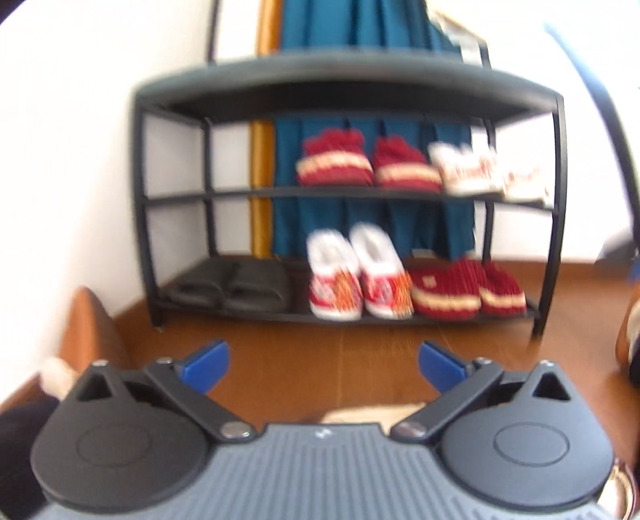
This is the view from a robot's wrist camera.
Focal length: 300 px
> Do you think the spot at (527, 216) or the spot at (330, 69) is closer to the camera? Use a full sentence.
For the spot at (527, 216) versus the spot at (330, 69), closer to the camera is the spot at (330, 69).
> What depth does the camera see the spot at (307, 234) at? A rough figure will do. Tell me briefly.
The spot at (307, 234) is at a depth of 0.76 m.
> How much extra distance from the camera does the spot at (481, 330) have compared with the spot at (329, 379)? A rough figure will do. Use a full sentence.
Behind the spot at (329, 379), at a greater camera distance, sits the spot at (481, 330), by 0.12 m.
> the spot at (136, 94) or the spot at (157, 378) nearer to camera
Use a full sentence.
From the camera's viewpoint, the closer of the spot at (136, 94) and the spot at (157, 378) is the spot at (157, 378).
